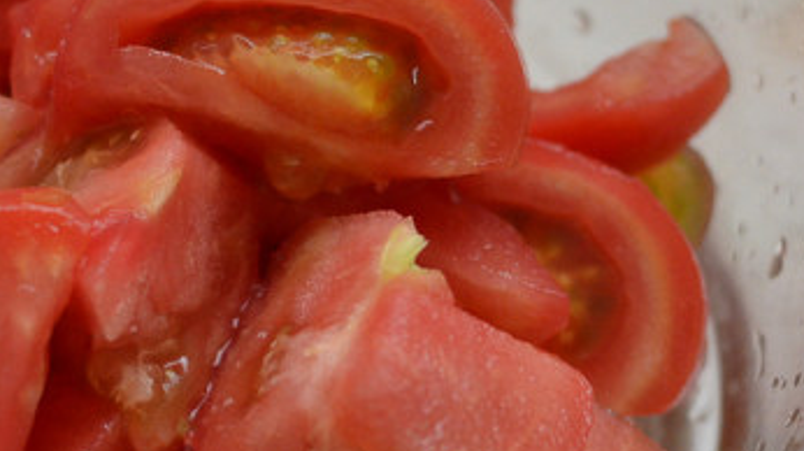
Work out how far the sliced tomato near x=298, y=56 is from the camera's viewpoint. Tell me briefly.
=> Seen from the camera, the sliced tomato near x=298, y=56 lies at a depth of 13.3 inches.
